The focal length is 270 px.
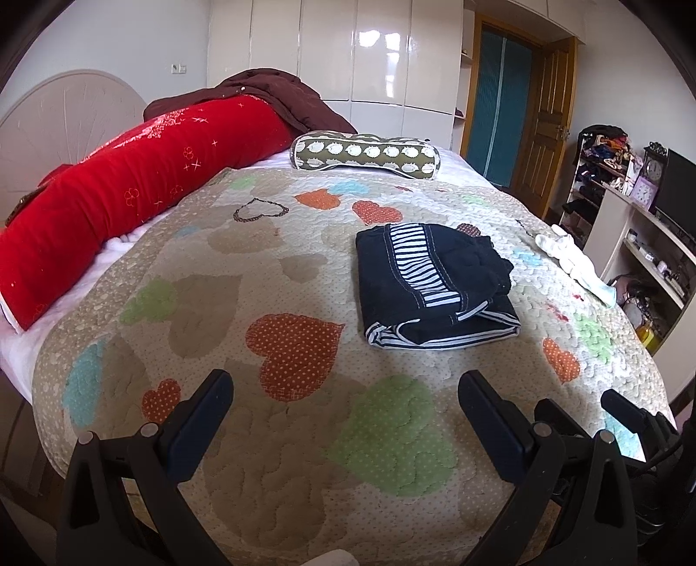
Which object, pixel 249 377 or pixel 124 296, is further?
pixel 124 296

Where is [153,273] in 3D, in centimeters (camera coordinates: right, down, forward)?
(-26.1, -2.6, 29.4)

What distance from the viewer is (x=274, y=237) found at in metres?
0.372

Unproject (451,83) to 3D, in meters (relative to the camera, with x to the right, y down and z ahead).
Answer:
(0.835, -1.658, 1.509)

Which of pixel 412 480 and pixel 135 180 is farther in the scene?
pixel 135 180

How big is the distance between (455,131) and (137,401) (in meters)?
2.961

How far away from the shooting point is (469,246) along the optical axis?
0.850 ft

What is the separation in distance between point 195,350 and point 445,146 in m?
2.303

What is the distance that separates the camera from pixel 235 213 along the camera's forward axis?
17.29 inches

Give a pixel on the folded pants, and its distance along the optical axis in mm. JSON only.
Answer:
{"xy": [435, 288], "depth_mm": 232}

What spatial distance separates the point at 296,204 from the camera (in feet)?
1.546

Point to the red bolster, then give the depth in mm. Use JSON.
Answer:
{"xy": [131, 192], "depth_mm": 350}

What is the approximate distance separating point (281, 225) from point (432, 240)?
239 mm

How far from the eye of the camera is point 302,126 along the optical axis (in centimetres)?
80.1

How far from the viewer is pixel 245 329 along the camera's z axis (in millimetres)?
239

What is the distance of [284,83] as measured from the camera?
716 millimetres

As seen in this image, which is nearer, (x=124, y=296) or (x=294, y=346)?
(x=294, y=346)

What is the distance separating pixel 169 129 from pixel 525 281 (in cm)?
73.9

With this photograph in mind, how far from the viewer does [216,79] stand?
61.10 inches
